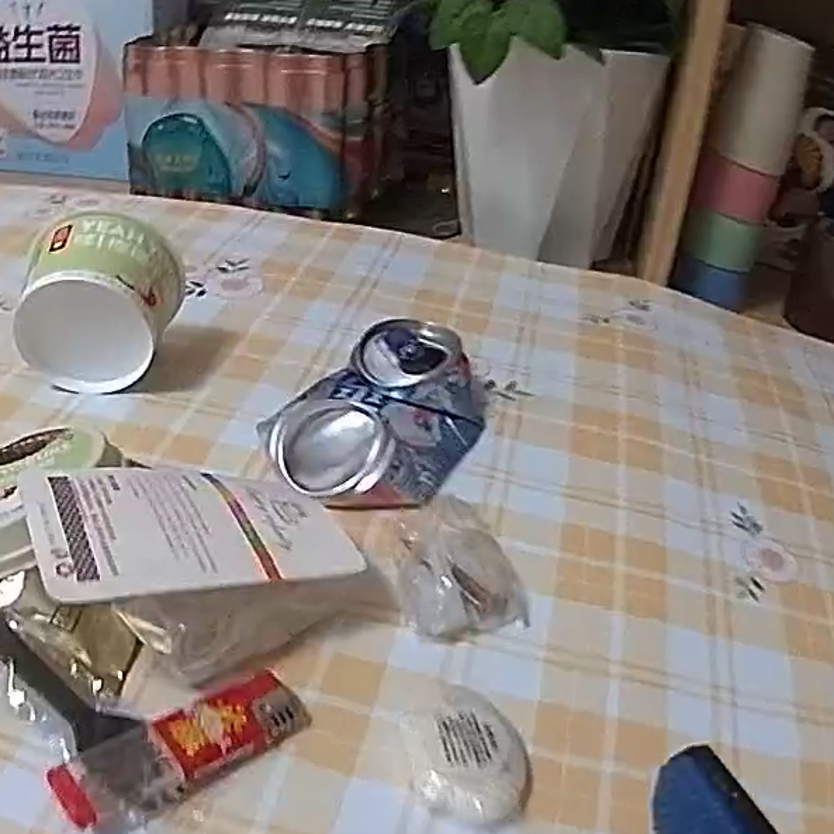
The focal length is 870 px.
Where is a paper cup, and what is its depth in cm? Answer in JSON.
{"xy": [96, 307], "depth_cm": 39.0}
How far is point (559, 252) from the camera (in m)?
0.631
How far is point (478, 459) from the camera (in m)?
0.404
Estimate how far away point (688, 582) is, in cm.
34.7
